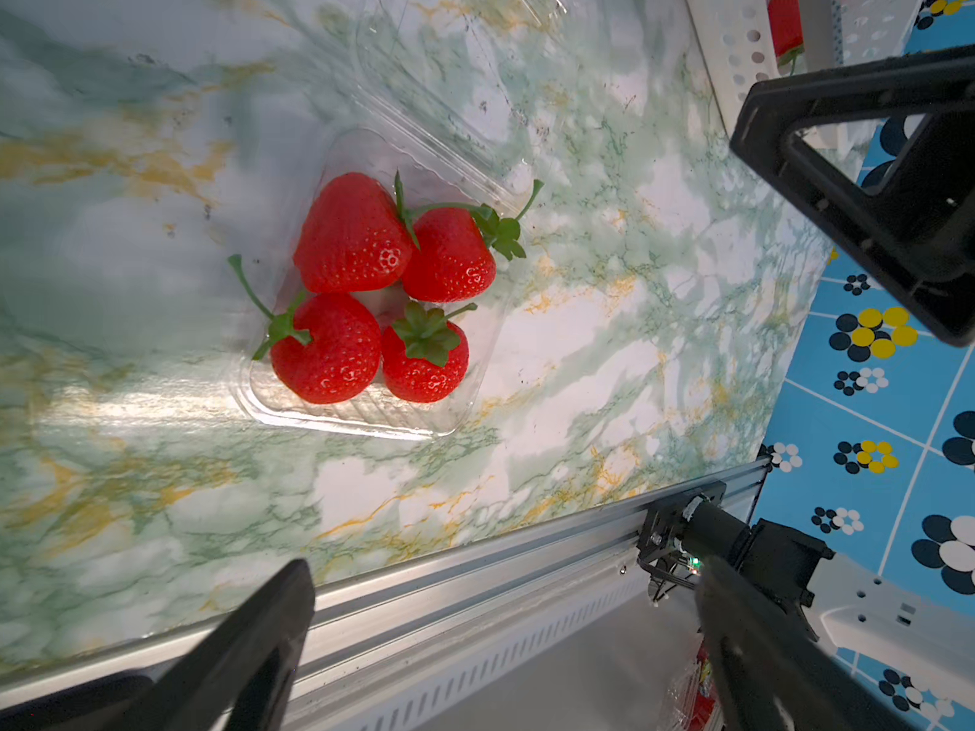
**Who is nearer to the camera, the rail or the table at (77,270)?**
the table

**What is the distance between the camera and the strawberries, in cm?**
roughly 14.9cm

**To pick up one of the strawberries, how wide is it across, in cm?**
roughly 4.2cm

**how far apart the rail at (462,575) and the container at (360,420)
In cm, please.**
roughly 14.5cm

**what is distance of the container to the camera
In cm, please.**
roughly 20.0cm

